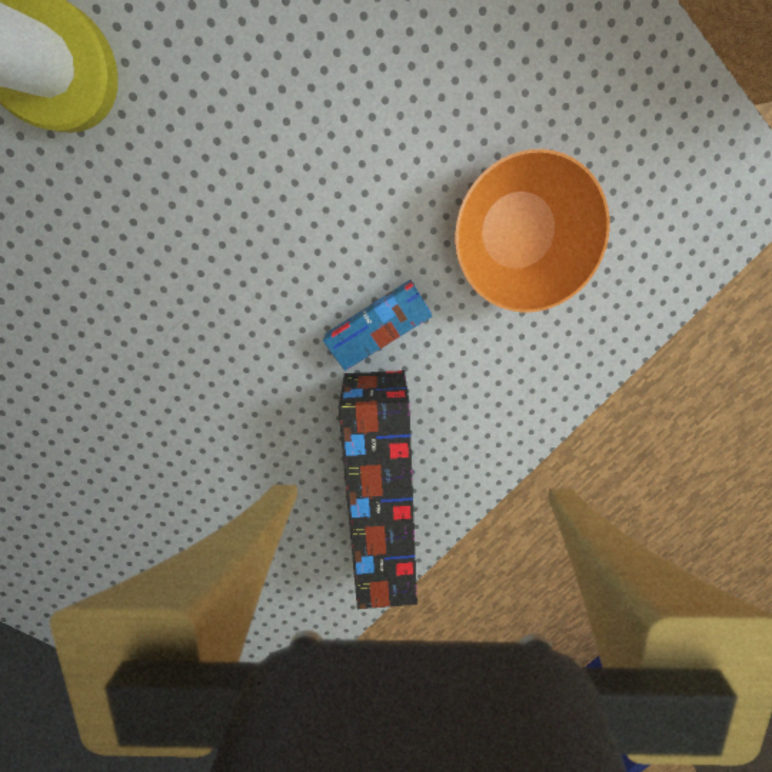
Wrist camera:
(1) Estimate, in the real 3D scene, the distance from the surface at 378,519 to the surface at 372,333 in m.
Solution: 0.16 m
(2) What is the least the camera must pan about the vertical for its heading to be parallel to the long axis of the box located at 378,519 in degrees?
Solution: 1°
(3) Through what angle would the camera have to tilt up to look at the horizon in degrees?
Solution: 69°
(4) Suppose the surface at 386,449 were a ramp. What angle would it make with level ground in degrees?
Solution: 0°
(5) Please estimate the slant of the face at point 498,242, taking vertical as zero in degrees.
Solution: 90°
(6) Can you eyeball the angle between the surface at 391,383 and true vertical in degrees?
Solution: 0°
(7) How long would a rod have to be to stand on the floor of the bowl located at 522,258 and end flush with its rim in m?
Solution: 0.05 m
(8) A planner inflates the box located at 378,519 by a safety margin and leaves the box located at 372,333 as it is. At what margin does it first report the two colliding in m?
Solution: 0.01 m
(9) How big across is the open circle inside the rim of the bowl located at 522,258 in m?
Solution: 0.12 m
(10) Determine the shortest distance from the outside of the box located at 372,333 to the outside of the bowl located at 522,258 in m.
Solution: 0.04 m
